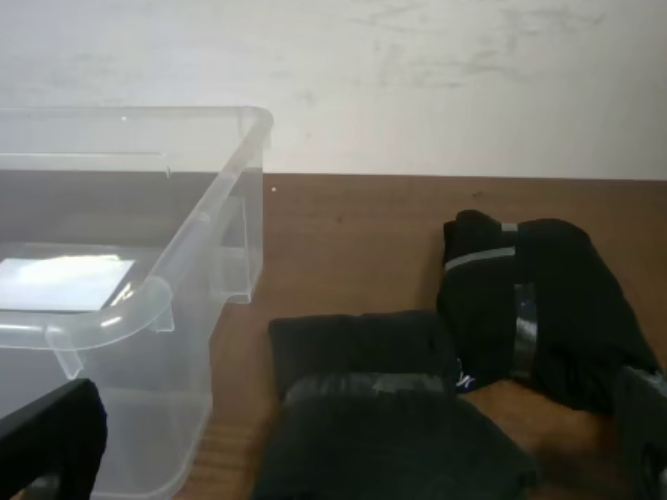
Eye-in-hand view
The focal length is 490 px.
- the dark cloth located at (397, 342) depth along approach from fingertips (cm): 17.9
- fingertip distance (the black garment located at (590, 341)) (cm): 25.1
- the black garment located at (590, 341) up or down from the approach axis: down
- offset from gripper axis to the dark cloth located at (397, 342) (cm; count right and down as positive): [3.6, 12.5]
